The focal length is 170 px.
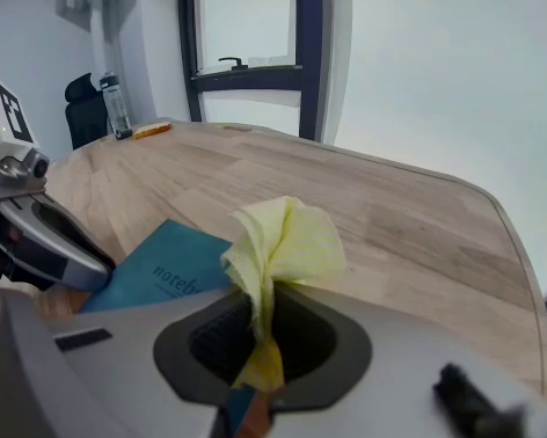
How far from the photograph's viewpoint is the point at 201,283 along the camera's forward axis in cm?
12.1

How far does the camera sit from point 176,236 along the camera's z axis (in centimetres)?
15.5

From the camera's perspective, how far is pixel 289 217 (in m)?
0.117

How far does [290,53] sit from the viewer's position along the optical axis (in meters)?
0.571

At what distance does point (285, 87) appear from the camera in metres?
0.636

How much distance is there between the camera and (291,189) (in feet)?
0.767

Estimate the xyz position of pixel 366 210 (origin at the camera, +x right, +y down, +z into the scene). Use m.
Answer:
(0.114, -0.009, 0.201)

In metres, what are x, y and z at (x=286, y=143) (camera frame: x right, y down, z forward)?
(0.031, -0.172, 0.374)

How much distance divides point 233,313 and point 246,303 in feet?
0.037

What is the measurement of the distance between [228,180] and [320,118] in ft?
1.920

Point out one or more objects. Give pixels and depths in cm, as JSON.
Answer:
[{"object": "cloth", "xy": [283, 242], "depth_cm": 11.0}]

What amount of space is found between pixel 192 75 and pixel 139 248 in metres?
1.281

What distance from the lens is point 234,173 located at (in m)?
0.268

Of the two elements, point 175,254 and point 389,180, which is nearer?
point 175,254

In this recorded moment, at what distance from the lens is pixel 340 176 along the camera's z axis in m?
0.261

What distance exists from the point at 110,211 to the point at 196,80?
116.4 cm

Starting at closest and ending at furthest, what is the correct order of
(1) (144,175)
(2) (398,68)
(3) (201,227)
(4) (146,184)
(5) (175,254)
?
(5) (175,254)
(3) (201,227)
(4) (146,184)
(1) (144,175)
(2) (398,68)

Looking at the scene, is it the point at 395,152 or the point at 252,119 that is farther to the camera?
the point at 252,119
